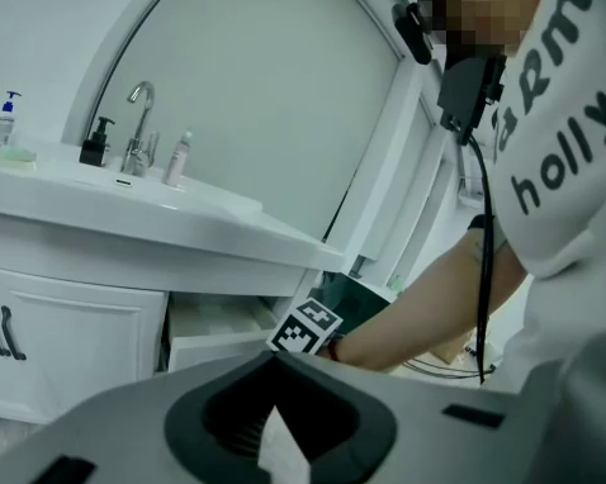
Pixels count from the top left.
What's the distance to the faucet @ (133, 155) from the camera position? 39.9 centimeters.
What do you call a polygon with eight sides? An octagon
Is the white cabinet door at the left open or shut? Shut
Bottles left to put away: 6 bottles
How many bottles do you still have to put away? I still have 6 bottles to put away.
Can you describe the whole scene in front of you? I see a bathroom-like area with a white sink counter, a chrome faucet, a few bottles and a large mirror behind them. Below the counter are white cabinets, and a person in a white top with dark lettering is reaching in from the right. Part of a grey device with a dark opening fills the bottom of the view.
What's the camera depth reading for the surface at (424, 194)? 198.1 centimeters.
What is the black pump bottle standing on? The white sink counter
